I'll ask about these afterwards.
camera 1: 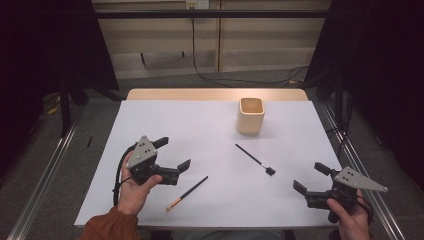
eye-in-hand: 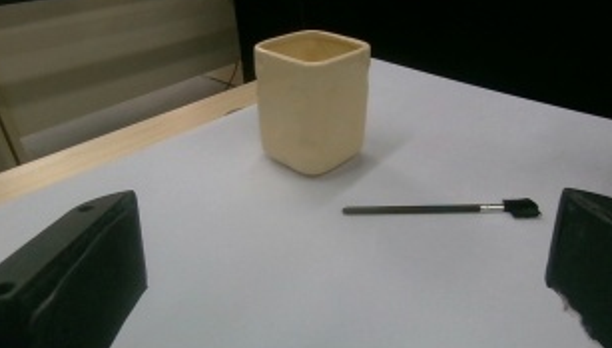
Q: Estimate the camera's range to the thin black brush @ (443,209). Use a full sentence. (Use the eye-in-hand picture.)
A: The camera sees the thin black brush @ (443,209) at a depth of 357 mm.
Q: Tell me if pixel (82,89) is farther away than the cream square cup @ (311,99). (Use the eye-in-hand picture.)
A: Yes
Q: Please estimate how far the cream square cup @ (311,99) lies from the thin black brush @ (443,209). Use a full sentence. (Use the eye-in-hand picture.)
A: The cream square cup @ (311,99) and the thin black brush @ (443,209) are 141 mm apart.
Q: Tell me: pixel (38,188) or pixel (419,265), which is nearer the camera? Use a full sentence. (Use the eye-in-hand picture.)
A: Of pixel (38,188) and pixel (419,265), the shallower in depth is pixel (419,265).
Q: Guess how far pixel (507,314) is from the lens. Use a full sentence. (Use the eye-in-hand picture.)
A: Pixel (507,314) appears at a camera distance of 270 mm.
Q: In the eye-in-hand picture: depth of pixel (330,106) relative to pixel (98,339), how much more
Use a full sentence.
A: Pixel (330,106) is farther from the camera than pixel (98,339) by 288 mm.
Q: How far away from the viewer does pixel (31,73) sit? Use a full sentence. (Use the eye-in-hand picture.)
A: The camera's distance to pixel (31,73) comes out to 1286 mm.
